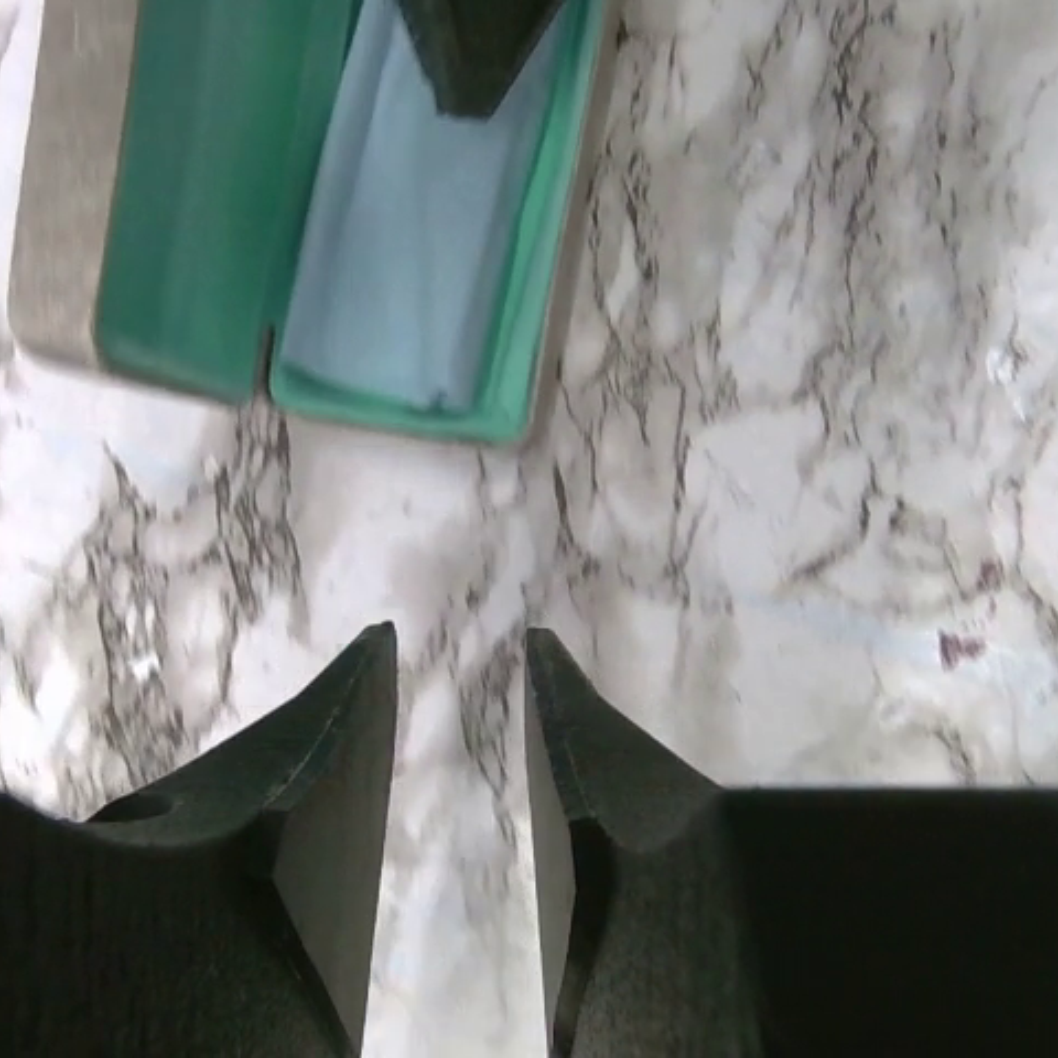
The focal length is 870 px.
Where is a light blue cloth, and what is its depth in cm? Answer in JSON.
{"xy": [415, 199], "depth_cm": 19.7}
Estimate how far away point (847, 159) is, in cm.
18.8
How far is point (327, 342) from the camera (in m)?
0.202
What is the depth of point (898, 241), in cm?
18.7
